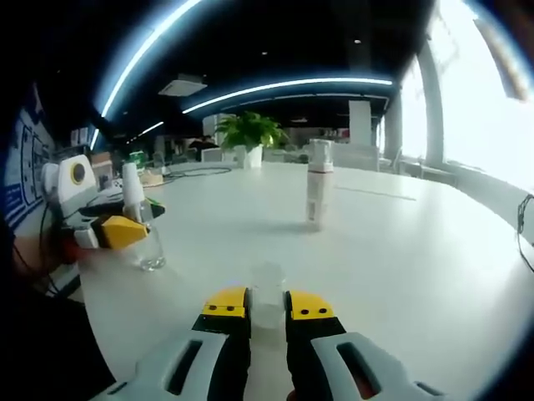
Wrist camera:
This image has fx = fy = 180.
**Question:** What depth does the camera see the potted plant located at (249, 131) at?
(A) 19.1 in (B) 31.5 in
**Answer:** B

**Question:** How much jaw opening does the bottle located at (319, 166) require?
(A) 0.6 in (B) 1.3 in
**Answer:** B

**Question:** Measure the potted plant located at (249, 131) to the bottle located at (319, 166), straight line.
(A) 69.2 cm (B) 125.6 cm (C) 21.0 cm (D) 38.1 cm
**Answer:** A

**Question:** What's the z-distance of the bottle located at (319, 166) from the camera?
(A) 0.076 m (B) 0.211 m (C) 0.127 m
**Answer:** B

